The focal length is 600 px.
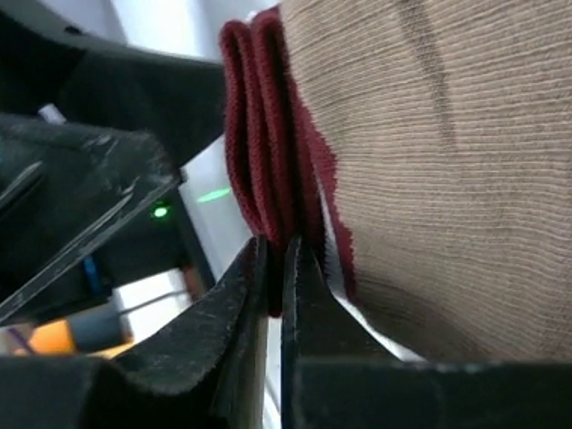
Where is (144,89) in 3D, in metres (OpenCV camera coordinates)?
(-0.047, -0.041, 0.195)

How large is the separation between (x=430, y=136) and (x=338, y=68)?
0.02 m

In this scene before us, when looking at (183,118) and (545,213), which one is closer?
(545,213)

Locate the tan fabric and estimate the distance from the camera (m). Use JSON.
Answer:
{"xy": [532, 74], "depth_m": 0.070}

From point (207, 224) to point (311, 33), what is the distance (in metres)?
0.29

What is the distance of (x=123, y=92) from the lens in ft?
0.65

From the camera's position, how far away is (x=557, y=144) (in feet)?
0.23

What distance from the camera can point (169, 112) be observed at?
195 millimetres

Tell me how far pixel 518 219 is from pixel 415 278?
0.111 feet

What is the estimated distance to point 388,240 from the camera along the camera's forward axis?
0.378 ft

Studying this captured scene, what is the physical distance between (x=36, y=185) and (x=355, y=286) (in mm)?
87

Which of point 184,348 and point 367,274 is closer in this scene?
point 184,348

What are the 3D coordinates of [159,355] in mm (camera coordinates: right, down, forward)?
(-16, 18, 77)

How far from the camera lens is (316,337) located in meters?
0.09

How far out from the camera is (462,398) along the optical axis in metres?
0.03

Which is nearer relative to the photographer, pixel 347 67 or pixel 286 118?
pixel 347 67

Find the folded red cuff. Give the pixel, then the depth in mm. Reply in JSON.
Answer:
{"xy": [267, 142], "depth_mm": 133}

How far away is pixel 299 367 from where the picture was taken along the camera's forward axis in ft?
0.11

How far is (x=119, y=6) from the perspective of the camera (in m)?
0.52
